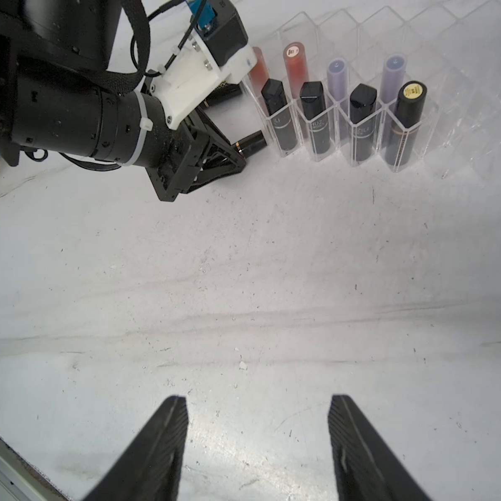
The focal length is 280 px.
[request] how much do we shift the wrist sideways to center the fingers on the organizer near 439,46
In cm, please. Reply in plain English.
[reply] Roughly 19.2 centimeters right for the organizer near 439,46.
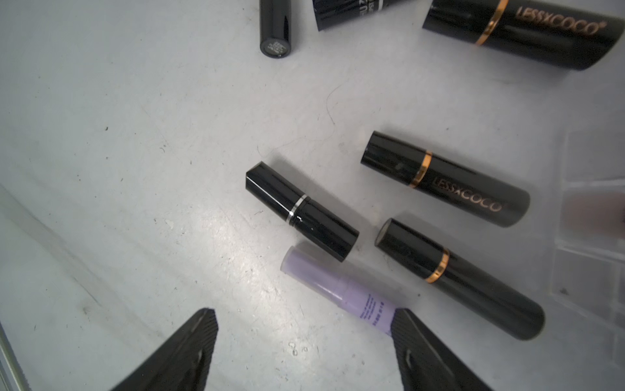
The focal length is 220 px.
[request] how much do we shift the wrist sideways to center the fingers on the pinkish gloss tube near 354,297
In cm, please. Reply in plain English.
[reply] Roughly 2.8 centimeters right for the pinkish gloss tube near 354,297.
